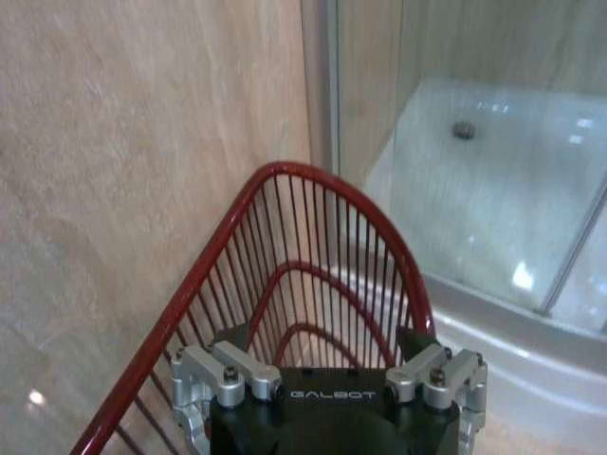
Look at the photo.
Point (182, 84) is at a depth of 280 mm.
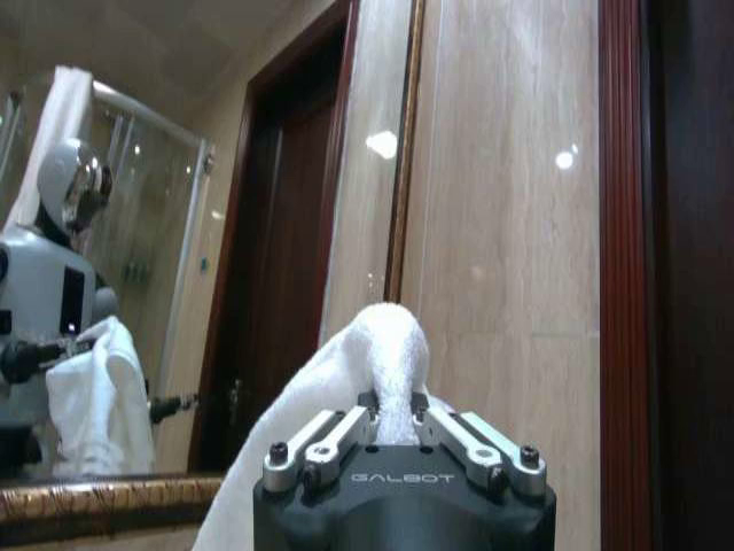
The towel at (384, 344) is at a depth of 198 mm.
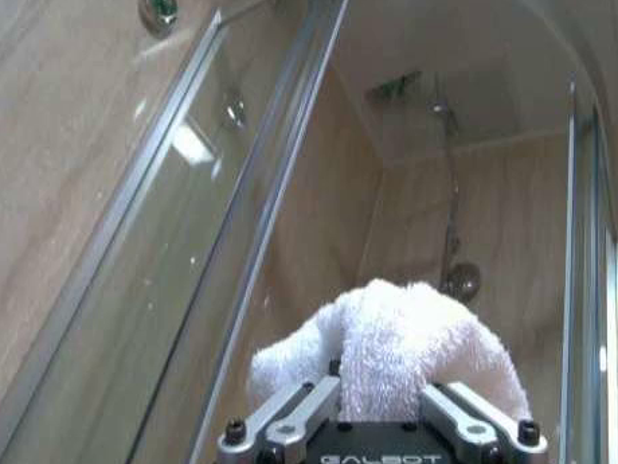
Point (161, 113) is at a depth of 1066 mm.
